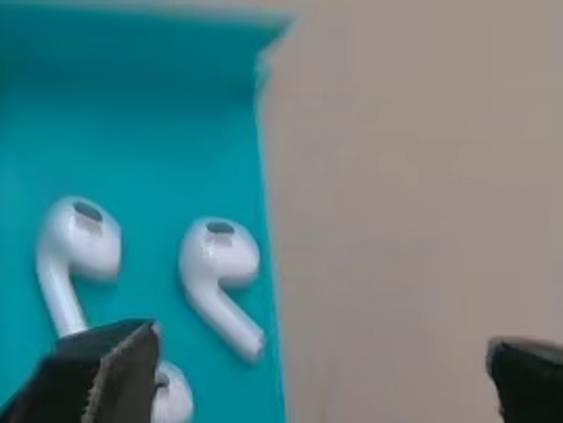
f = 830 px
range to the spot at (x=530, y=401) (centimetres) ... 9.1
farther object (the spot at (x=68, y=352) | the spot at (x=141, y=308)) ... spot at (x=141, y=308)
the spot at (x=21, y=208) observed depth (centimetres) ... 17.9
